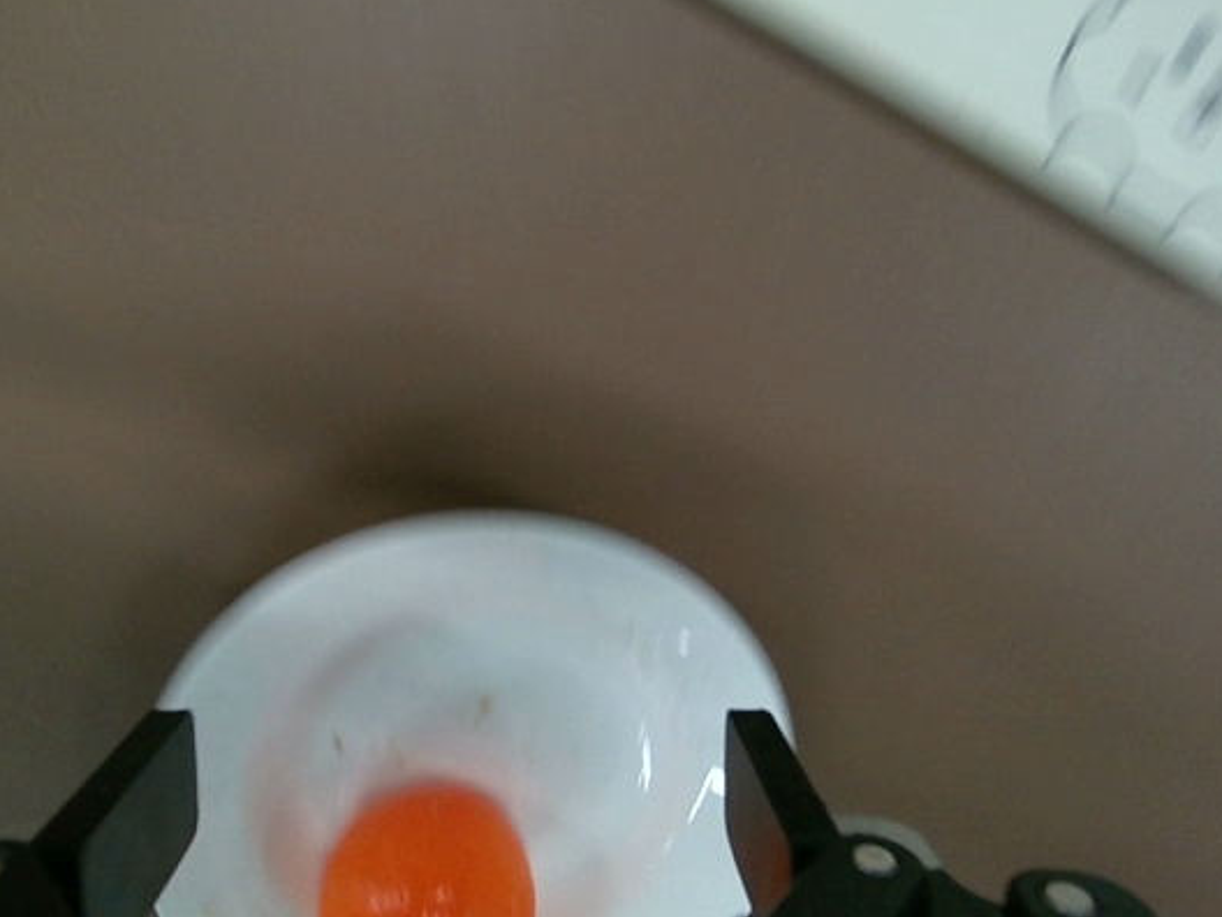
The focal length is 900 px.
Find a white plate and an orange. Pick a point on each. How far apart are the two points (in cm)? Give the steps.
White plate: at (535, 658), depth ≈ 32.9 cm
Orange: at (431, 860), depth ≈ 30.2 cm
Difference across the image ≈ 7.0 cm
Depth difference = 32.9 - 30.2 = 2.7 cm
Distance = √(difference across the image² + depth difference²) = √(7.0² + 2.7²) = 7.5 cm
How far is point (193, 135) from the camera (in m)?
0.27
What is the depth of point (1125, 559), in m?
0.35
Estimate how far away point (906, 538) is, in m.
0.34
